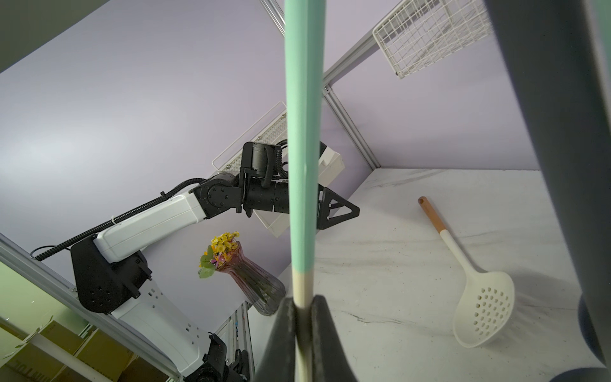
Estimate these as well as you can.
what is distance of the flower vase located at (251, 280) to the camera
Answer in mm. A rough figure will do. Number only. 632
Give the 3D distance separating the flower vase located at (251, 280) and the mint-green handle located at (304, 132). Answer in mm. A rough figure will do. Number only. 655
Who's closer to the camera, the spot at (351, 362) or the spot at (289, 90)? spot at (289, 90)
